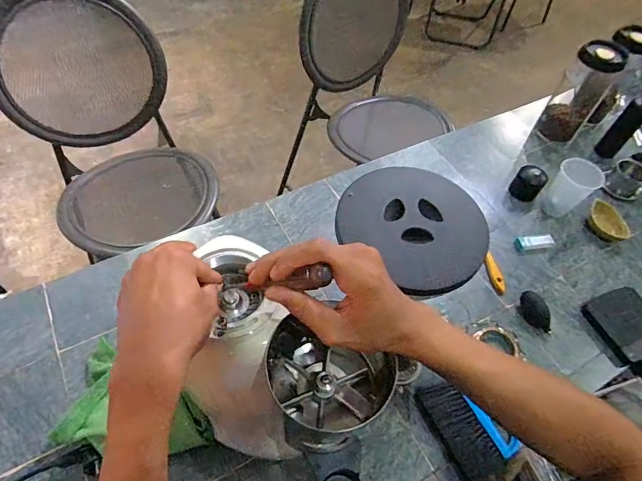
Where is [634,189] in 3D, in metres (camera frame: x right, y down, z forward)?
(0.747, -0.123, 0.977)

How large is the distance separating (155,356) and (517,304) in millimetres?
703

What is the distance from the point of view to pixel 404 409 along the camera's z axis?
667 millimetres

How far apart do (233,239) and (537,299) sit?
625 mm

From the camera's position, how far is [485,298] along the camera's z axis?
80.7cm

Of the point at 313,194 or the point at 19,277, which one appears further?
the point at 19,277

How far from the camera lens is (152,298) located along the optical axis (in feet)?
1.04

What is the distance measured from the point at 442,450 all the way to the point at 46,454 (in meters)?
0.60

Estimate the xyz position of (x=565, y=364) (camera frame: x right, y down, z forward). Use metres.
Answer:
(0.439, 0.224, 0.737)

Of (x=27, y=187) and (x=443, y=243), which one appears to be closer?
(x=443, y=243)

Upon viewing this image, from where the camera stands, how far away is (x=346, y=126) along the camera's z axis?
5.963 ft

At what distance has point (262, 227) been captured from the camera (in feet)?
2.86

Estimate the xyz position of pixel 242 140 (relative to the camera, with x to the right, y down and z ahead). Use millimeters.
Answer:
(-474, -604, 2450)

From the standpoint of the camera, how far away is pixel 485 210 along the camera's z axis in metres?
0.96

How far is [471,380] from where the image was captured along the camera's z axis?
37.9 cm

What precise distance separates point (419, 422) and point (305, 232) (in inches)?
16.28

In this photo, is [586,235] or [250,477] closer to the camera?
[250,477]

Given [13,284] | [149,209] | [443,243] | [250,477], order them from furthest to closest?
[13,284] → [149,209] → [250,477] → [443,243]

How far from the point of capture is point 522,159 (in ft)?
3.46

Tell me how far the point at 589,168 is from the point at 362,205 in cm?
57.4

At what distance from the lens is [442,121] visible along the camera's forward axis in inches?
56.97

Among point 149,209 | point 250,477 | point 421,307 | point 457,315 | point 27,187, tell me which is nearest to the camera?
point 421,307

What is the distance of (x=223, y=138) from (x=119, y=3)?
1.42 metres
